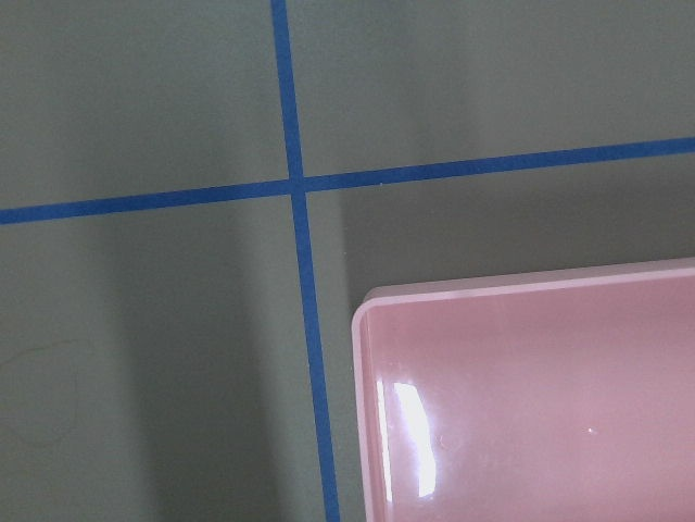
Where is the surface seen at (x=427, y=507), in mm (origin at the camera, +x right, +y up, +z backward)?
(55, -175, -354)

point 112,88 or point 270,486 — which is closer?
point 112,88

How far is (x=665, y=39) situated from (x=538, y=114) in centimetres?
9.8

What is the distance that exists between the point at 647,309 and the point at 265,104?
295 mm

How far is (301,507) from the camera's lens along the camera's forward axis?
0.358 meters

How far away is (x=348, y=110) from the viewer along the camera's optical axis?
337 millimetres

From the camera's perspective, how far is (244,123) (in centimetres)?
33.7

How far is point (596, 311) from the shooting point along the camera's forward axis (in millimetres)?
344

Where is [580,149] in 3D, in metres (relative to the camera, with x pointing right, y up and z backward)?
(0.157, 0.074, -0.340)

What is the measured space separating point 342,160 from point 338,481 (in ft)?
0.737

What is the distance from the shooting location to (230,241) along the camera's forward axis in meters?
0.343

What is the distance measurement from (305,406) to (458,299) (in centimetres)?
13.0

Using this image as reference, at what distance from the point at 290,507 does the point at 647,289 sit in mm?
292

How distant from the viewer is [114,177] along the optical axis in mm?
339

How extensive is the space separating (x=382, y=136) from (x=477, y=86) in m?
0.071

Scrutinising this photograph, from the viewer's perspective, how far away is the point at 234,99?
1.100ft

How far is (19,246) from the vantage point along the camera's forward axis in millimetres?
342

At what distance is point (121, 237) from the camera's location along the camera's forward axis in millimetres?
342

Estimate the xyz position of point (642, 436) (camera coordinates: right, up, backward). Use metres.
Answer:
(0.206, -0.124, -0.351)
